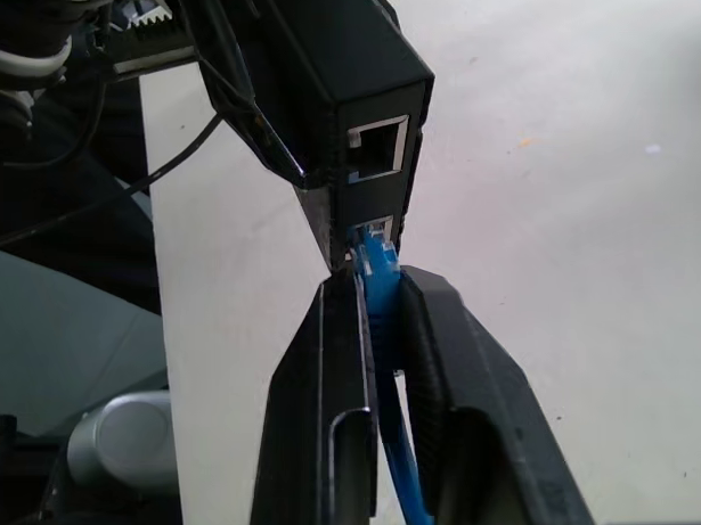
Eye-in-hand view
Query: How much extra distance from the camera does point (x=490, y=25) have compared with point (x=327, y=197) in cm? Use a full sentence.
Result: The extra depth of point (x=490, y=25) over point (x=327, y=197) is 23.3 cm.
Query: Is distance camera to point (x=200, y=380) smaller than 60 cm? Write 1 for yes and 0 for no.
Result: 1
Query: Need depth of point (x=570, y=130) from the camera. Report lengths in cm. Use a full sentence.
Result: Point (x=570, y=130) sits 26.0 cm from the camera.
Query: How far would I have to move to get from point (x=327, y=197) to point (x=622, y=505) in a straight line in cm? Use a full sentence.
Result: From point (x=327, y=197) to point (x=622, y=505) it is 16.8 cm.
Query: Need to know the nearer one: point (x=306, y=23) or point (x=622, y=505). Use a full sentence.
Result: Of point (x=622, y=505) and point (x=306, y=23), the one nearer the lens is point (x=306, y=23).
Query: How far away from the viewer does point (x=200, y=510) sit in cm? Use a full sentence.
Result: In camera coordinates, point (x=200, y=510) has a depth of 20.0 cm.
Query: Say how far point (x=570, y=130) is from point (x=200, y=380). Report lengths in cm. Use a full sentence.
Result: In the real scene, point (x=570, y=130) and point (x=200, y=380) are separated by 25.0 cm, point to point.
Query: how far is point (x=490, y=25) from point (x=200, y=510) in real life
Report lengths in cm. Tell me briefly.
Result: Straight-line distance, point (x=200, y=510) to point (x=490, y=25): 35.2 cm.
